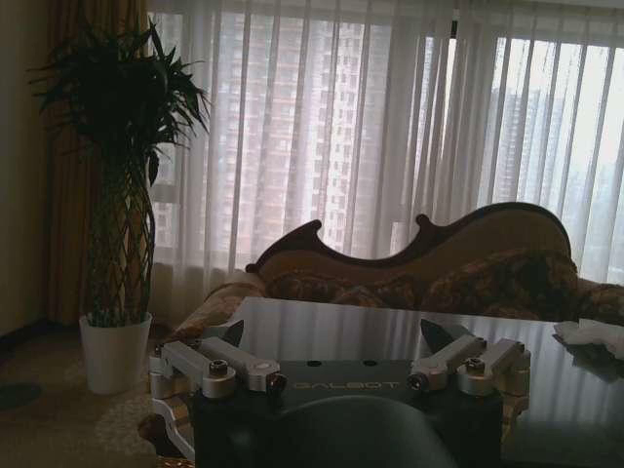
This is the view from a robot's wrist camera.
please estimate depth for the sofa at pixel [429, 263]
About 195.2 cm.

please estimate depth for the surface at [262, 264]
About 193.7 cm.

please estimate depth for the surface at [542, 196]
About 256.3 cm.

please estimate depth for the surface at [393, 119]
About 249.2 cm.

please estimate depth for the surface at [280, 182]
About 251.8 cm.

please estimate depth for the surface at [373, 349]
About 54.6 cm.

